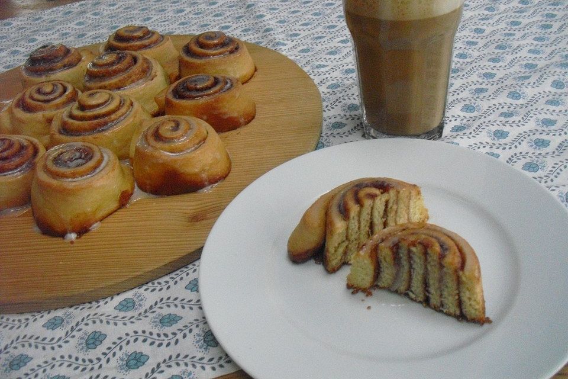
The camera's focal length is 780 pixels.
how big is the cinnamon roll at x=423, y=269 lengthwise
Roughly 7.5 centimeters

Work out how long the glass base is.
Roughly 6.1 centimeters

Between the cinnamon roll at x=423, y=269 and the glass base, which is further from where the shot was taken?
The glass base

